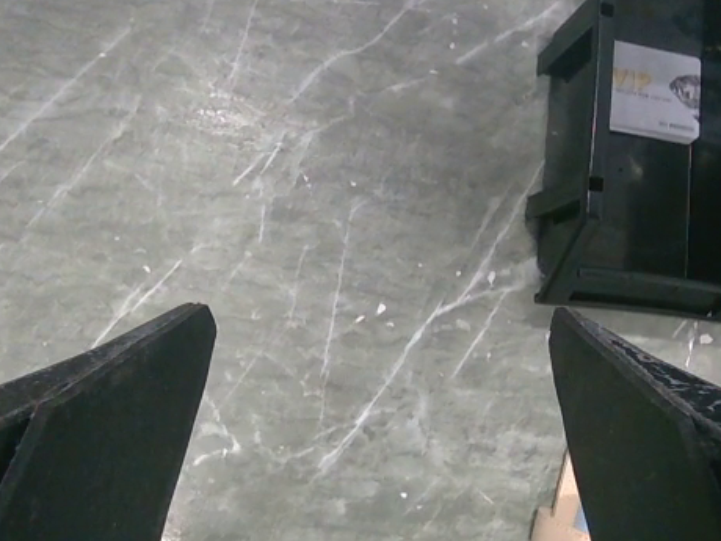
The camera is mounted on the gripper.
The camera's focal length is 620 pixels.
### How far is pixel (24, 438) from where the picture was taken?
84mm

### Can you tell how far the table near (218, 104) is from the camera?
342mm

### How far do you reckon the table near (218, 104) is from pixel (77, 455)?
276mm

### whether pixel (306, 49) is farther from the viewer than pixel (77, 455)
Yes

